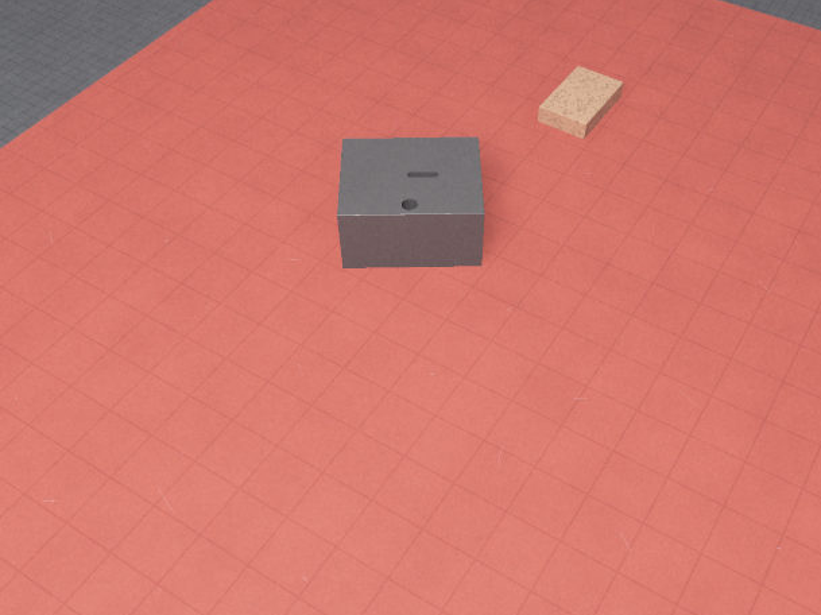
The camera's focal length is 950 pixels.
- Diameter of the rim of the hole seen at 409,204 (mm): 16
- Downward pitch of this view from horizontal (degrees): 49
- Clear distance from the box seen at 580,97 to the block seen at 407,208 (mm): 139
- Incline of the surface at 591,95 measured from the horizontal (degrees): 0
